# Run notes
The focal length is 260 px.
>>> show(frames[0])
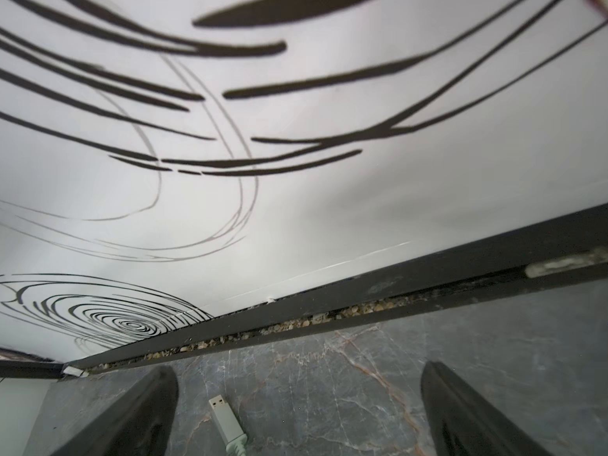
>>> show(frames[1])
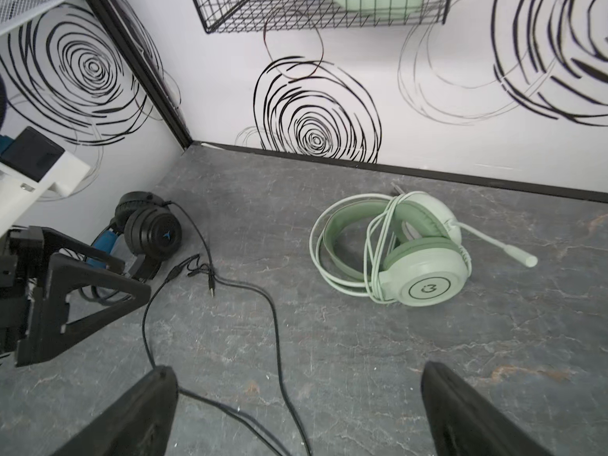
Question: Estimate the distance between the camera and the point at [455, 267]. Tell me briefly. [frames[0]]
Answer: 7.2in, roughly.

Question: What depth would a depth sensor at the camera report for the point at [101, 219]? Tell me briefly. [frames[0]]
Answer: That's 6.8in.

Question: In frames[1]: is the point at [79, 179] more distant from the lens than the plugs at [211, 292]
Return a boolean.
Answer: false

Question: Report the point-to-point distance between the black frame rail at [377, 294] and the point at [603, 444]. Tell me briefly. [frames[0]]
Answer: Roughly 4.8in.

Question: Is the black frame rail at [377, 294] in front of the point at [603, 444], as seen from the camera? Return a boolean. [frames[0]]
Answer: false

